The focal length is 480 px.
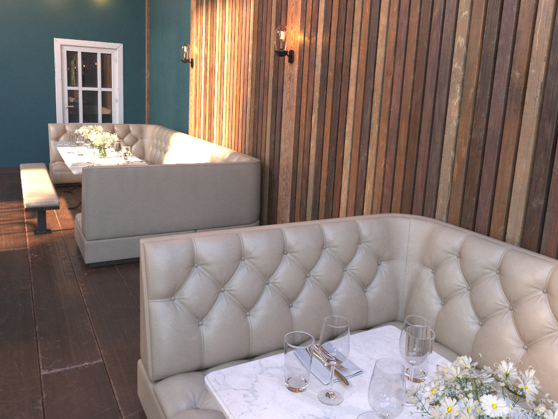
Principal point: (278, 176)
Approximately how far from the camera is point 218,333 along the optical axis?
221 centimetres

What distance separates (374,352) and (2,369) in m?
2.08

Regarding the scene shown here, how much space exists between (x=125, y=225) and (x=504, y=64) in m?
3.11

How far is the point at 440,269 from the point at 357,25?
1859mm

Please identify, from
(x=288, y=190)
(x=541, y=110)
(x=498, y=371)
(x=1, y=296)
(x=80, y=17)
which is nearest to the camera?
(x=498, y=371)

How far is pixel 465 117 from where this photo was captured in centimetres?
270

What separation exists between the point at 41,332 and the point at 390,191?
2.41 m

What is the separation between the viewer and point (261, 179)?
497 cm

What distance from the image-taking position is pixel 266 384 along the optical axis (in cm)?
147

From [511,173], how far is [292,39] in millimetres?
2458

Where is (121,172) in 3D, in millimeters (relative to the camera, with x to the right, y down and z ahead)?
(-1312, -40, 4010)

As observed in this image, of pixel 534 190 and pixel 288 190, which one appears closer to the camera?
pixel 534 190

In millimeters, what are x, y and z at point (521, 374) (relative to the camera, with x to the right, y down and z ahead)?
(581, 473, 1156)

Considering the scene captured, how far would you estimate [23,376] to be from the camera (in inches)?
101

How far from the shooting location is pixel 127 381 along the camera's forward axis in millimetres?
2556

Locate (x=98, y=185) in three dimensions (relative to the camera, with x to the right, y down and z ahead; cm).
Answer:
(-147, 7, 394)

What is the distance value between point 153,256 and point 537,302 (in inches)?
67.1

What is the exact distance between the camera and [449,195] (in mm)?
2842

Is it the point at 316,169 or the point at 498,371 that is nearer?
the point at 498,371

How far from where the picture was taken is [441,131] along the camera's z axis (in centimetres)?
285

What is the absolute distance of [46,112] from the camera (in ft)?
27.5

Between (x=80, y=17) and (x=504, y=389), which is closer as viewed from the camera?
(x=504, y=389)

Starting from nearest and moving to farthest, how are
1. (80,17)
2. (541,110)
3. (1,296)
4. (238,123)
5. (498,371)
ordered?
(498,371), (541,110), (1,296), (238,123), (80,17)
